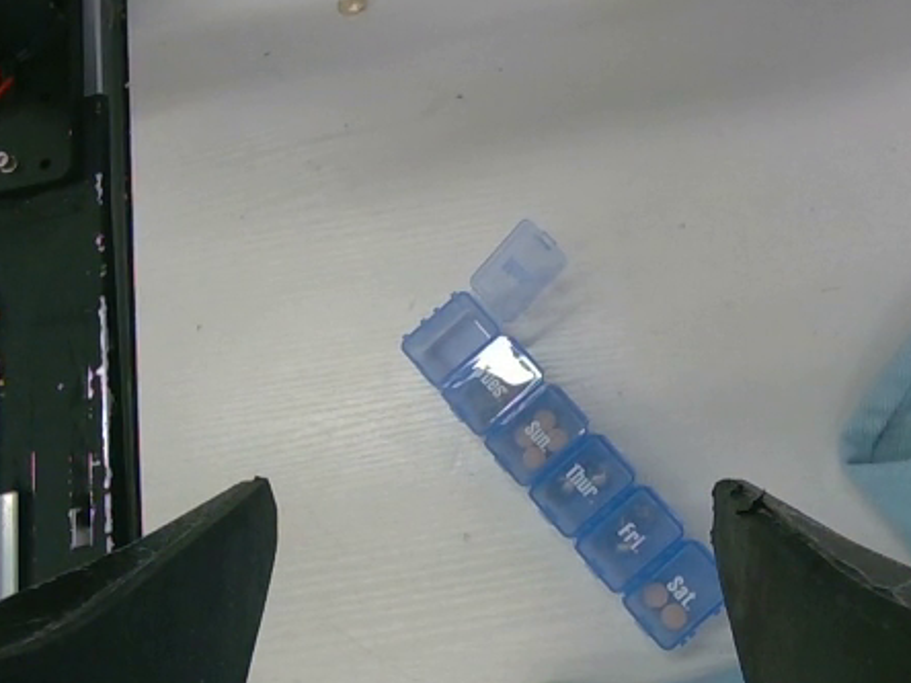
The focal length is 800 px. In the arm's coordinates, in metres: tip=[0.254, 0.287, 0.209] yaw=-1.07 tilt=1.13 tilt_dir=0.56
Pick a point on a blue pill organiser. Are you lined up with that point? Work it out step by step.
Blue pill organiser: pixel (585, 491)
Where the gripper would land if it went straight down: (547, 551)
Error right in the image ≈ 0.017 m
Error up in the image ≈ 0.023 m
Image right, in the arm's axes = (cos(yaw), sin(yaw)) = (cos(-1.07), sin(-1.07)) = (0.480, -0.877)
Image up, in the arm's axes = (-sin(yaw), cos(yaw)) = (0.877, 0.480)
Move = error right × image right + error up × image up = 0.017 × (0.480, -0.877) + 0.023 × (0.877, 0.480) = (0.028, -0.004) m
New position = tip + move = (0.254, 0.287) + (0.028, -0.004) = (0.282, 0.283) m
Distance to move = √(0.028² + (-0.004)²) = 0.028 m
Lined up (within 0.02 m)? 0.028 ≥ 0.02, so no
